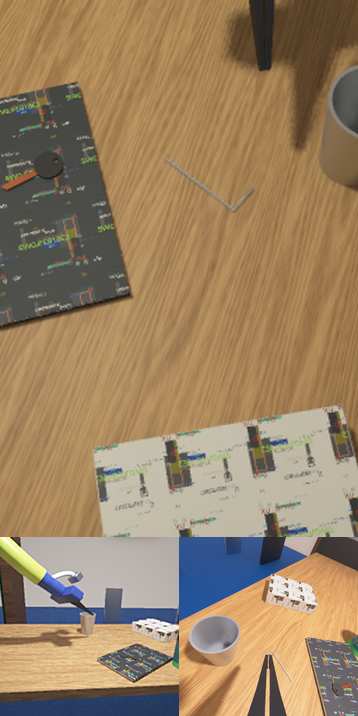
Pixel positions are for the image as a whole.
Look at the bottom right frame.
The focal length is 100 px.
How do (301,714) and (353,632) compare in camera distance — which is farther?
(353,632)

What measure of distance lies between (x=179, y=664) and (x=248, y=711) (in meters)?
0.152

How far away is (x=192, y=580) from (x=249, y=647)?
1.808 metres

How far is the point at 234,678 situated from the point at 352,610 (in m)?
0.551

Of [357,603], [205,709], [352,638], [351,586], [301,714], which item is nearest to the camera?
[205,709]

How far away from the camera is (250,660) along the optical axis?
0.744 ft

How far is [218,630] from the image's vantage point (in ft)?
0.640

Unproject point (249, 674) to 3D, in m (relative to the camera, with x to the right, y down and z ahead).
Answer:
(-0.038, 0.097, 0.210)

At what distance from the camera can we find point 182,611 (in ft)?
3.757

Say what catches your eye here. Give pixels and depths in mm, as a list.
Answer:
- cup (216, 638): 206 mm
- box (291, 594): 352 mm
- hex key (280, 663): 236 mm
- book (332, 671): 247 mm

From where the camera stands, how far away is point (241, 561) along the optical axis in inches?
88.58

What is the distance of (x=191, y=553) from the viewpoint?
197.0cm

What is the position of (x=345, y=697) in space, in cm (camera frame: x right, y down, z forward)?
(16.0, 14.9, 21.5)

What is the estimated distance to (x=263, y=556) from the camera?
2253 mm

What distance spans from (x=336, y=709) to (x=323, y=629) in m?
0.216

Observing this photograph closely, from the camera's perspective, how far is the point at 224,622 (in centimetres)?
18.3

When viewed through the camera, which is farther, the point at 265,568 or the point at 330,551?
the point at 265,568

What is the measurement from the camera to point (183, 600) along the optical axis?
1248mm
